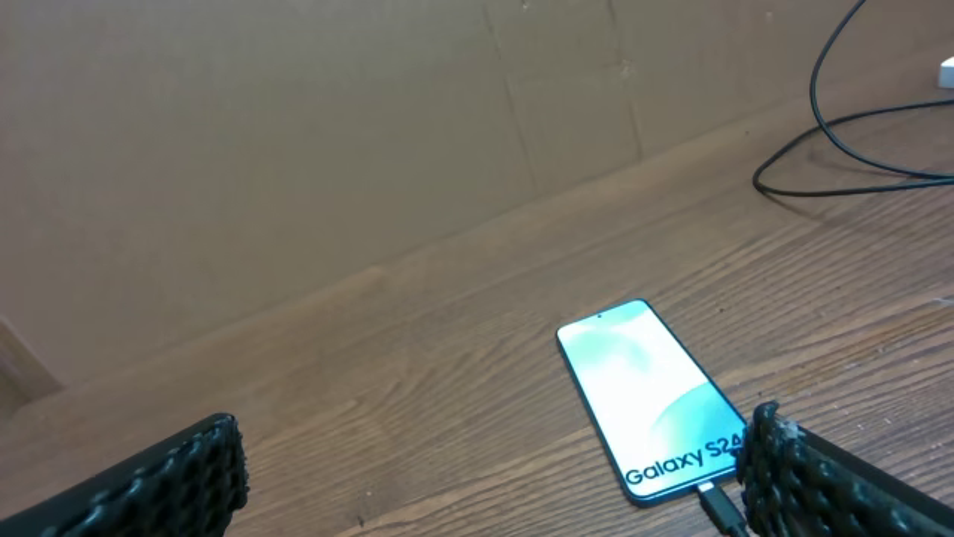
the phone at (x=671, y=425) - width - 7.5 cm
